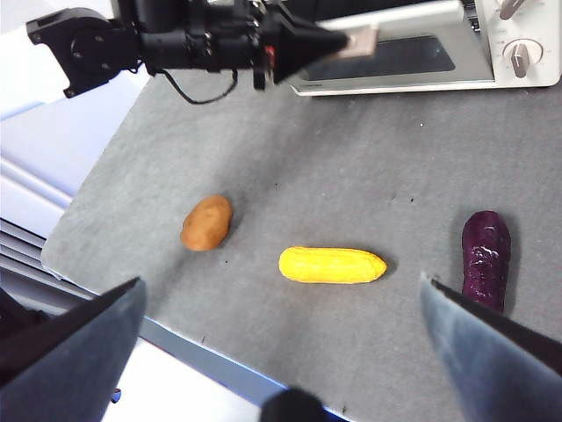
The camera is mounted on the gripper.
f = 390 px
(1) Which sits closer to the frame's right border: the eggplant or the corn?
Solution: the eggplant
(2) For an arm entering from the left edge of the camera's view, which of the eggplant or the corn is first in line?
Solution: the corn
